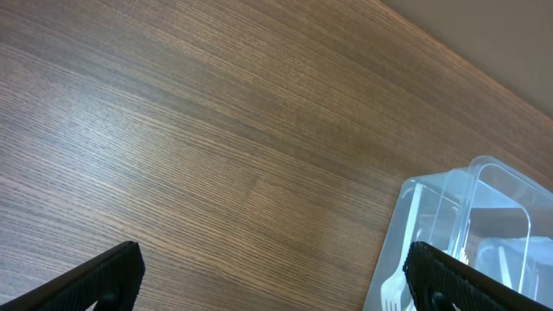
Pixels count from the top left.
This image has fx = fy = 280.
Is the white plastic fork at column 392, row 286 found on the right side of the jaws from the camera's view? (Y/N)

Y

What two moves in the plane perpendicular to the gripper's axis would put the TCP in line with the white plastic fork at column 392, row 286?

right 12.9 centimetres, down 19.4 centimetres

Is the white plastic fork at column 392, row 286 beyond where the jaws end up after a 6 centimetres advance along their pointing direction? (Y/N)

Y

